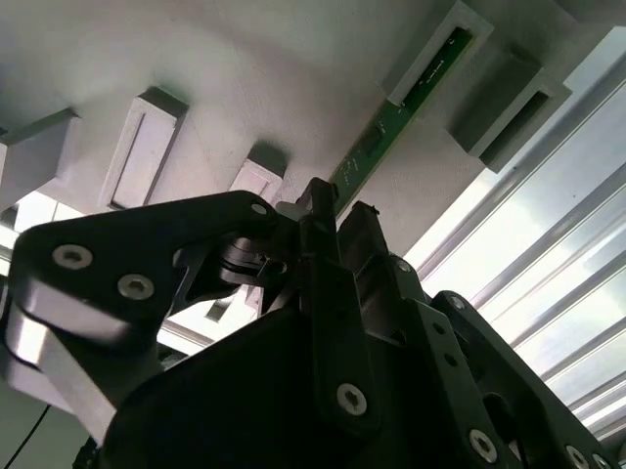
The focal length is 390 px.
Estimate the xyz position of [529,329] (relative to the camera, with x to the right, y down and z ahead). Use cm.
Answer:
(12.8, 5.8, 22.5)

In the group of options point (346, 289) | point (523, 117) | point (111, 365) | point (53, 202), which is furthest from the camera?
point (53, 202)

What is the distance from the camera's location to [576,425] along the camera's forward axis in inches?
3.52

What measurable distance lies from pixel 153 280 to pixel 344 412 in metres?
0.042

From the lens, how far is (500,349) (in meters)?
0.107

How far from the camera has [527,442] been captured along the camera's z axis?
0.281 feet

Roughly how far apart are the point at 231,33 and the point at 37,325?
120 millimetres

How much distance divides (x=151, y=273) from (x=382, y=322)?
0.063 metres

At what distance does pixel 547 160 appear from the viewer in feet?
0.563

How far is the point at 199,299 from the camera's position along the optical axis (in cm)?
10.1

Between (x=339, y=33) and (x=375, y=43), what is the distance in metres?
0.014

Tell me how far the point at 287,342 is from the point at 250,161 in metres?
0.095

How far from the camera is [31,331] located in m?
0.066

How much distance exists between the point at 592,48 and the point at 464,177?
64 mm

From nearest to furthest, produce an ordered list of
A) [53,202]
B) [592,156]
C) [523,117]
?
[523,117] < [592,156] < [53,202]

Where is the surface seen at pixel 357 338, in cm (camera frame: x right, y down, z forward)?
(0.9, 2.2, 8.0)

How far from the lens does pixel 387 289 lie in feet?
0.369

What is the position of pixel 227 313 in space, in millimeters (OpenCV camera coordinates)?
(-50, 48, 230)

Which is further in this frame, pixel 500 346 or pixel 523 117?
pixel 523 117

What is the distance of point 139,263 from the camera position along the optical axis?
76mm

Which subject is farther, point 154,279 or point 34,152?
point 34,152

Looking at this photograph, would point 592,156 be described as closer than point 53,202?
Yes

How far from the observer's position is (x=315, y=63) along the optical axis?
14.8 cm
